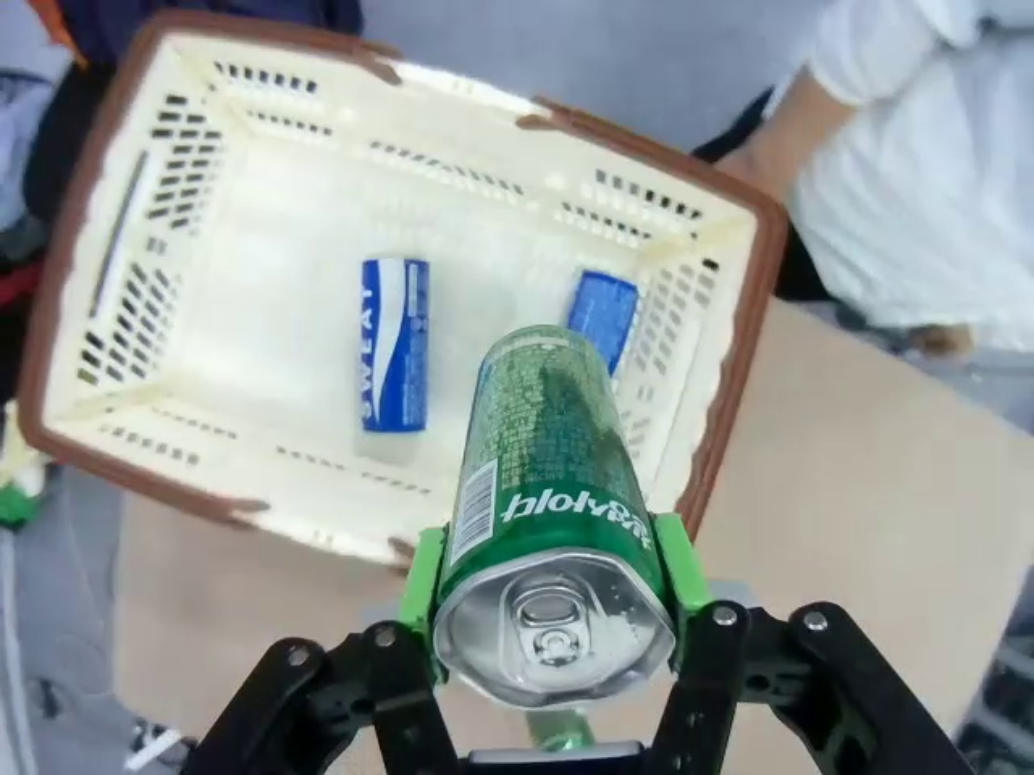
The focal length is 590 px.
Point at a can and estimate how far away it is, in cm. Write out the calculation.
Pixel: (396, 283)
Endpoints: (392, 432), (395, 257)
Size in the image = √((395 - 392)² + (432 - 257)²) = 175 px
True size ≈ 12.9 cm
Distance from the camera = focal length · true size / size in the image = 590 · 12.9 / 175 = 43.5 cm
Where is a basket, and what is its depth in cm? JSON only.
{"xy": [264, 154], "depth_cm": 43.7}
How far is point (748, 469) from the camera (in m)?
0.541
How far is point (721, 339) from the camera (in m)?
0.317
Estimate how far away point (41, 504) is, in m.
1.218
